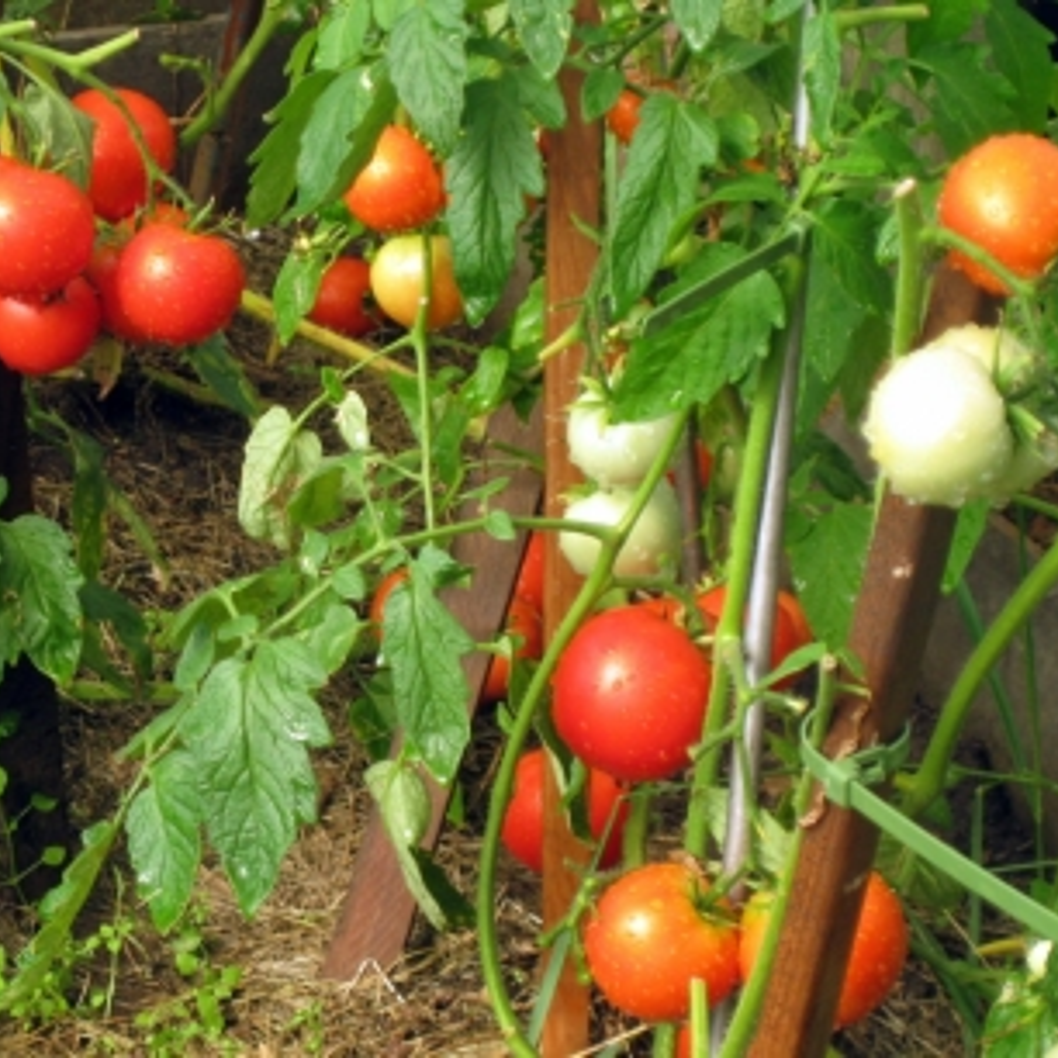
[request] Let's figure out how wide the red ripe tomato at (630, 693) is. I need it in feet.
[reply] 0.2 ft
[request] Need the closer of the cluster of red tomatoes at (81, 257) and the red ripe tomato at (630, 693) to the camera.
[reply] the red ripe tomato
